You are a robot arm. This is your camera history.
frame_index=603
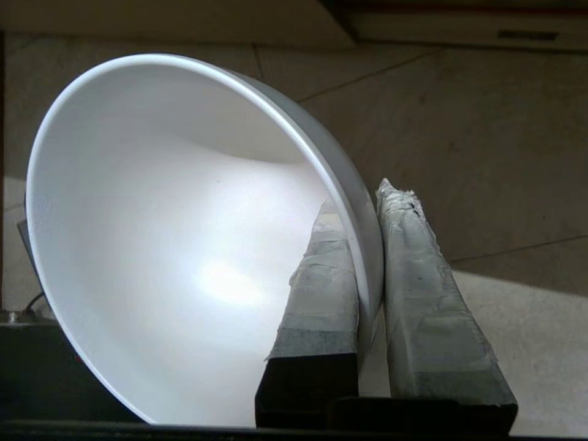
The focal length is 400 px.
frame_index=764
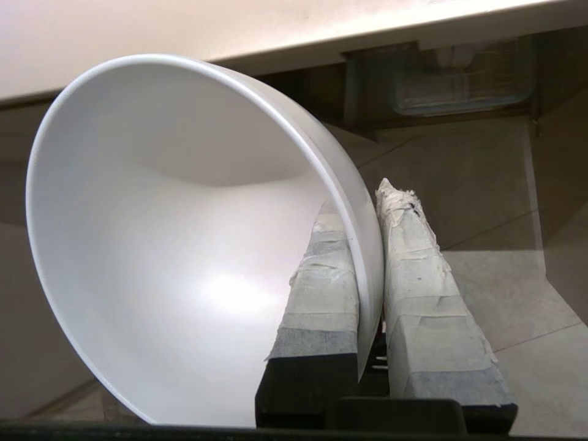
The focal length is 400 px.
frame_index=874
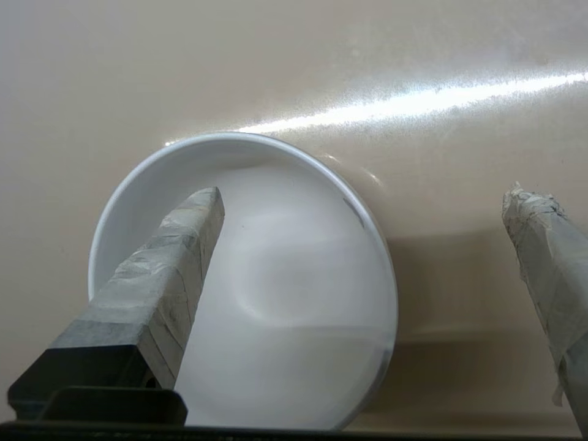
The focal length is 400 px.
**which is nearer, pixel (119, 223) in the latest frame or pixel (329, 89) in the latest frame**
pixel (119, 223) in the latest frame

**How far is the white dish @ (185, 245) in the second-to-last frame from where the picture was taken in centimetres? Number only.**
17.7

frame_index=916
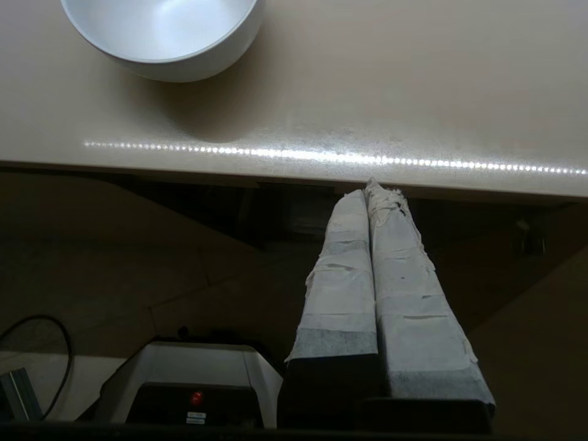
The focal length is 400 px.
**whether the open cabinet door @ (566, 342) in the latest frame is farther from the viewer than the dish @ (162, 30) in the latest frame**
Yes.

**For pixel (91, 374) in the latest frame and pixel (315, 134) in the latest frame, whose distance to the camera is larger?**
pixel (91, 374) in the latest frame

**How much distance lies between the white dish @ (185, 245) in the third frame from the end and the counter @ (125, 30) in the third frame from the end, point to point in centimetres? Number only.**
25.4

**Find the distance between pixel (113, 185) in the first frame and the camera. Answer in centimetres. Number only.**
15.8

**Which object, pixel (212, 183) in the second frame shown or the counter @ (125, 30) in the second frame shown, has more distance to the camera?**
counter @ (125, 30) in the second frame shown

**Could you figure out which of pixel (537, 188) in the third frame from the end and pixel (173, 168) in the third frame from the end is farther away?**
pixel (537, 188) in the third frame from the end

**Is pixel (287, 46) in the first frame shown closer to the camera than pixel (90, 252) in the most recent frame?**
Yes.

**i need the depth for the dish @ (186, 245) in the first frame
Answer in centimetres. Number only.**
17.3

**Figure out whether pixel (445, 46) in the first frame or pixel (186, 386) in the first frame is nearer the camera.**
pixel (186, 386) in the first frame

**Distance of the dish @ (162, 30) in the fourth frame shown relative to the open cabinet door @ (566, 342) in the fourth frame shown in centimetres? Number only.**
42.0

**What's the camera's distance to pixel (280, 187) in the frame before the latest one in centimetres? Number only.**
16.9

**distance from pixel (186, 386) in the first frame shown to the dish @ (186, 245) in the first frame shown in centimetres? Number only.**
5.6

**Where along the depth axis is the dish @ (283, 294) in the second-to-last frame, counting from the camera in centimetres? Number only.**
18.4

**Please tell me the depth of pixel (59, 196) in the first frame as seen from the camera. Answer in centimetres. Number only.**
15.0

